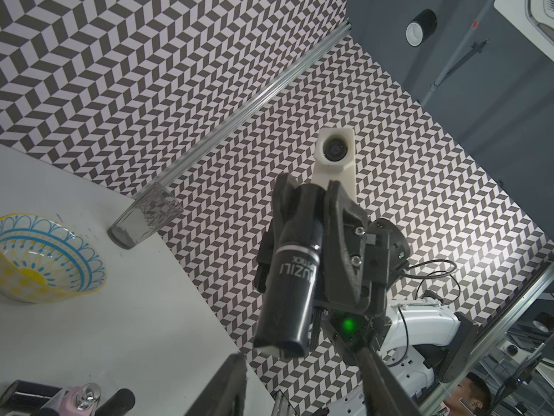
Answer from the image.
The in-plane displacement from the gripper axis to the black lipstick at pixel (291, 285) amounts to 0.001 m to the left and 0.024 m up.
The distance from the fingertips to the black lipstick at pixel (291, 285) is 0.027 m.
